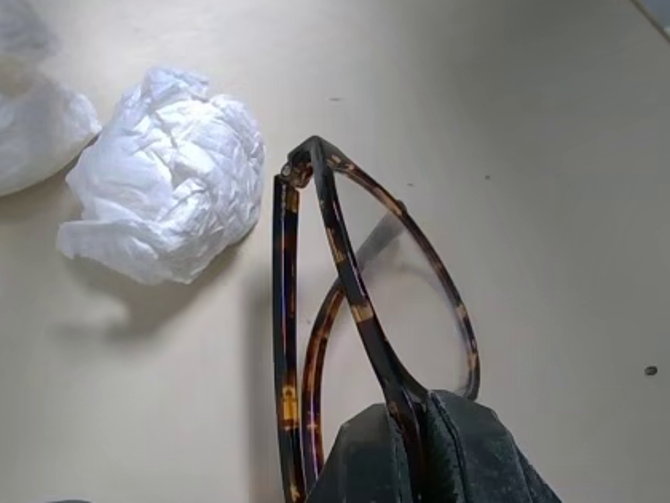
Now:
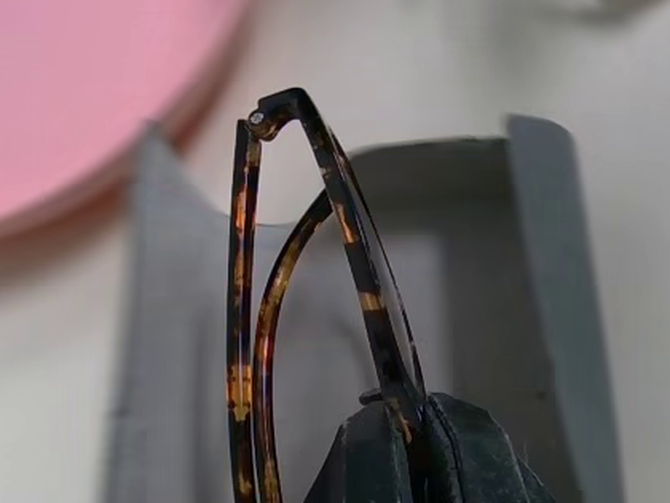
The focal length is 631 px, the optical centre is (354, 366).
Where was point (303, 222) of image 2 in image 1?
moved
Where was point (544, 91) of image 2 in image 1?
[75, 465]
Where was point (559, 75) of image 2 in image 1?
[92, 438]
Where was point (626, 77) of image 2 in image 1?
[168, 430]
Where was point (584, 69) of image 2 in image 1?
[121, 424]
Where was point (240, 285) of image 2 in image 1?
moved
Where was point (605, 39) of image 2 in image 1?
[143, 378]
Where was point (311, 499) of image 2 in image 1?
on the gripper
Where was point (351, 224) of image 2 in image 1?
on the gripper
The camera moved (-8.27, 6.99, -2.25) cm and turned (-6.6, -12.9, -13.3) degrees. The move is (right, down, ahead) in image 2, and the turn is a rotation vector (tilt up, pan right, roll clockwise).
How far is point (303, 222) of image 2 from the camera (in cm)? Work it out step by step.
Match in image 1: it moved, so can't triangulate
Depth by eye ≈ 12.9 cm
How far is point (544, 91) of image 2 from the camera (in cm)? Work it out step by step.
Match in image 1: (75, 465)
Lens distortion: small
With the camera's turn undone = (75, 465) rotated by (6.6, 12.9, 13.3) degrees = (226, 342)
Shift in x = 226 − 544 = -318 px
Pixels from centre = 226 − 354 = -128 px
Depth = (focal length × move right − pixels from centre × move ahead) ÷ shift = (631 × (-8.27) − (-128) × (-2.25)) ÷ (-318) = (-5218.37 − 288) ÷ (-318) = -5506.37 ÷ (-318) = 17.3 cm
